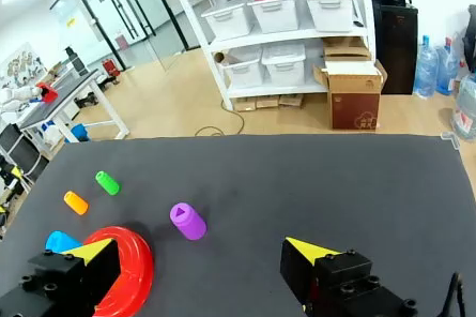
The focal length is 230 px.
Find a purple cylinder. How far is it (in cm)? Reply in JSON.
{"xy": [189, 220], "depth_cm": 29.4}
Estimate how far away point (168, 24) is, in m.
3.60
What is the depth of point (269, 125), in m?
1.53
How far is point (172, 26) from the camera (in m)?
3.61
